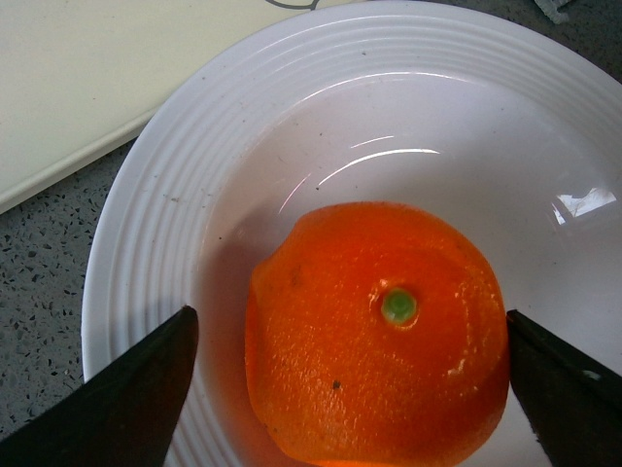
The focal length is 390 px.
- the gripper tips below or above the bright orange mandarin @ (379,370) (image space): above
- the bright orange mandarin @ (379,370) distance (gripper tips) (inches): 0.8
